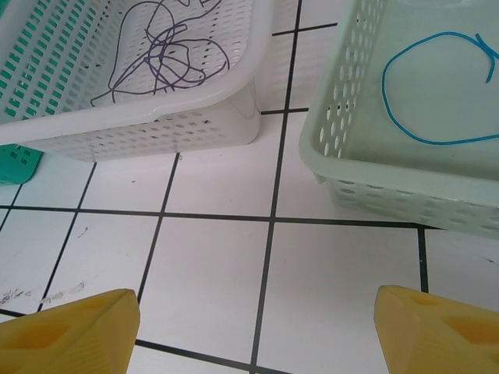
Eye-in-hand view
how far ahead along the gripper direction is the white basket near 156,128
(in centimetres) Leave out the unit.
14.8
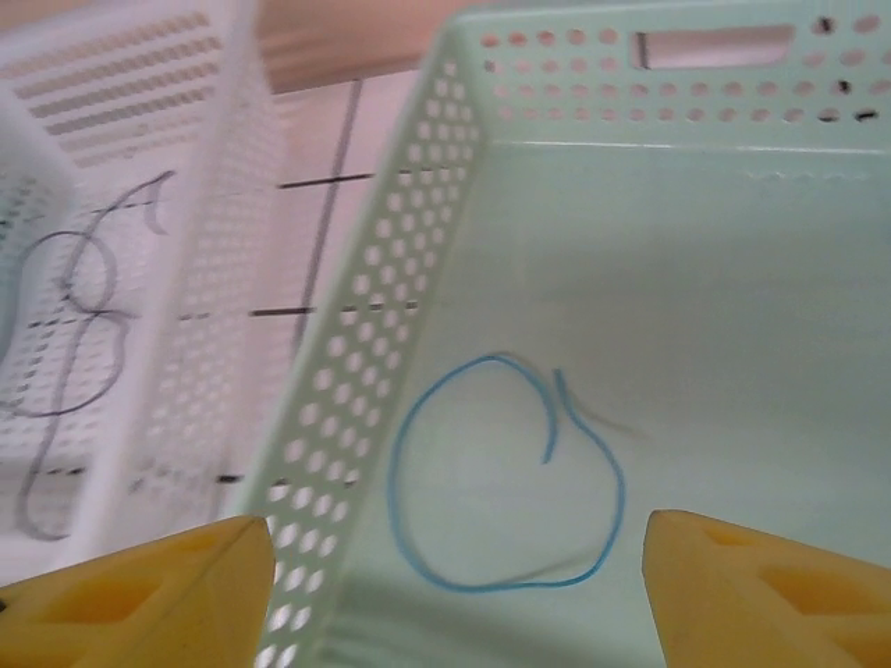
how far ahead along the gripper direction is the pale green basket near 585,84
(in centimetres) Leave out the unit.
24.8
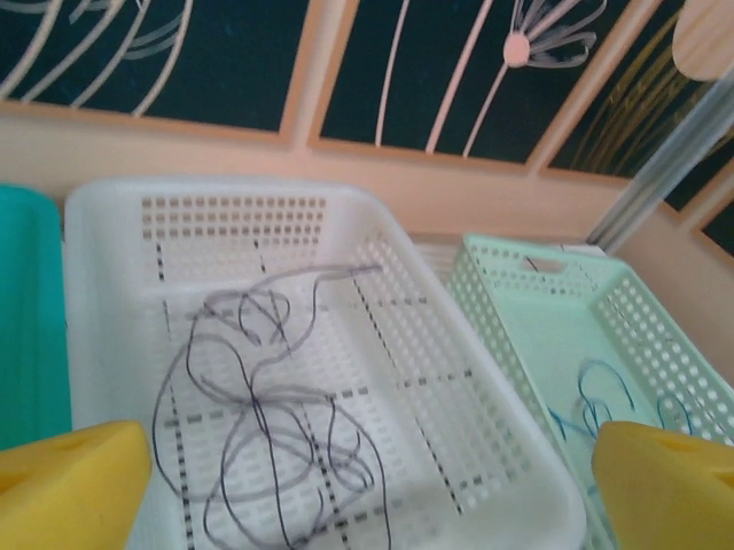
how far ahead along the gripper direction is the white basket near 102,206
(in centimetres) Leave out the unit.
25.2
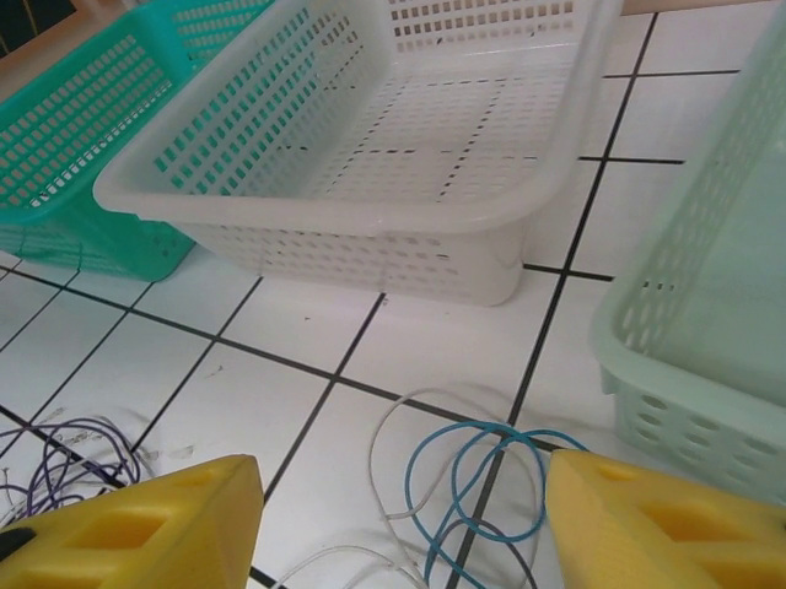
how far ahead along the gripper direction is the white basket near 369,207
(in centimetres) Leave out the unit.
11.3
